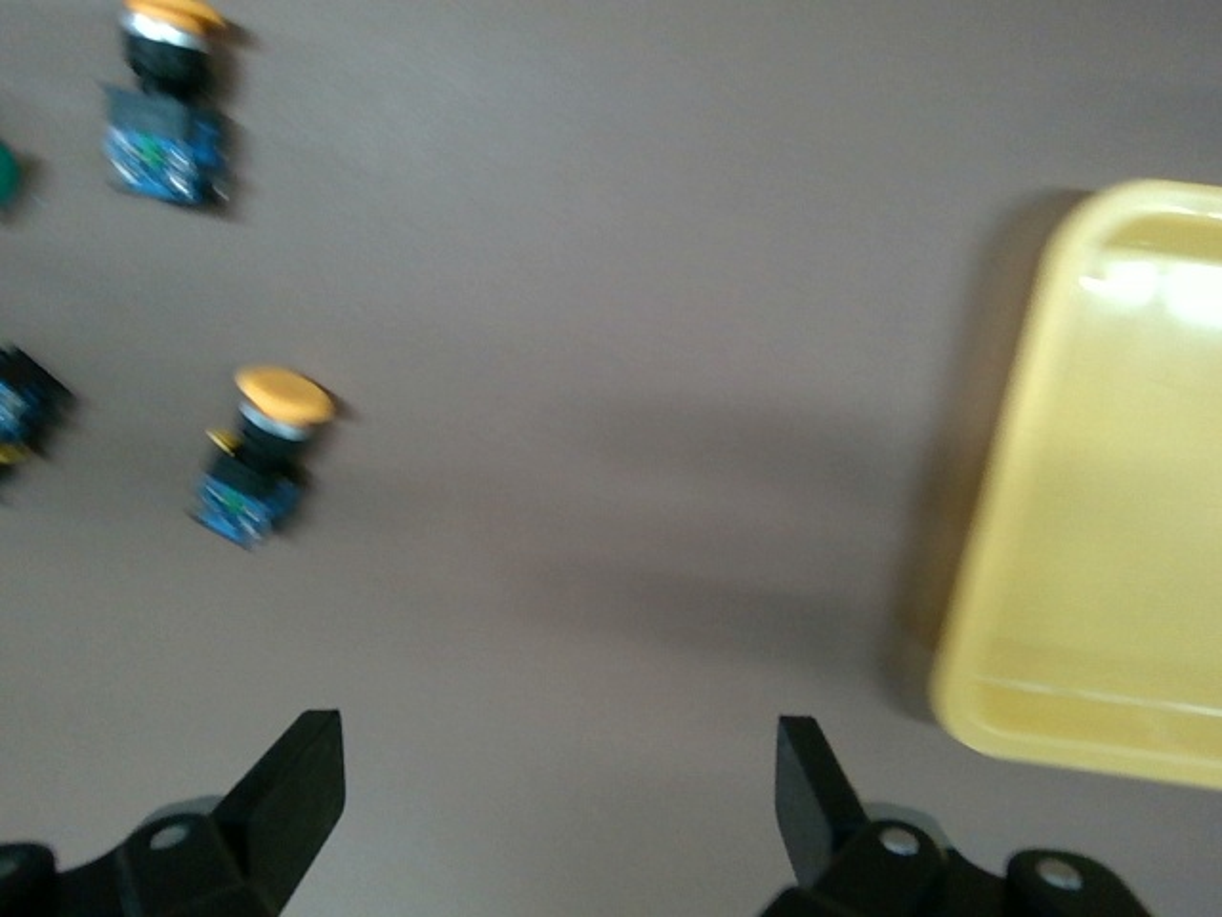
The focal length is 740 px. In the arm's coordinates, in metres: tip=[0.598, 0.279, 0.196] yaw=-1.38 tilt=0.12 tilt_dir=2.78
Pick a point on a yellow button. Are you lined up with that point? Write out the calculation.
Yellow button: pixel (281, 392)
Spot straight below the gripper: (614, 494)
Offset right in the picture ≈ -0.148 m
Offset up in the picture ≈ 0.055 m
Picture right, in the arm's axes = (cos(yaw), sin(yaw)) = (cos(-1.38), sin(-1.38)) = (0.190, -0.982)
Picture up, in the arm's axes = (-sin(yaw), cos(yaw)) = (0.982, 0.190)
Move = offset right × picture right + offset up × picture up = -0.148 × (0.190, -0.982) + 0.055 × (0.982, 0.190) = (0.026, 0.156) m
Target = tip + move = (0.598, 0.279) + (0.026, 0.156) = (0.624, 0.435) m
Distance to move = √(0.026² + 0.156²) = 0.158 m
Lined up (within 0.02 m)? 0.158 ≥ 0.02, so no
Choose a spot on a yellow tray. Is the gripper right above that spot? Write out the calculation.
Yellow tray: pixel (1079, 654)
Spot straight below the gripper: (614, 494)
Offset right in the picture ≈ 0.233 m
Offset up in the picture ≈ -0.085 m
Picture right, in the arm's axes = (cos(yaw), sin(yaw)) = (cos(-1.38), sin(-1.38)) = (0.190, -0.982)
Picture up, in the arm's axes = (-sin(yaw), cos(yaw)) = (0.982, 0.190)
Move = offset right × picture right + offset up × picture up = 0.233 × (0.190, -0.982) + (-0.085) × (0.982, 0.190) = (-0.039, -0.245) m
Target = tip + move = (0.598, 0.279) + (-0.039, -0.245) = (0.559, 0.034) m
Distance to move = √((-0.039)² + (-0.245)²) = 0.248 m
Lined up (within 0.02 m)? 0.248 ≥ 0.02, so no
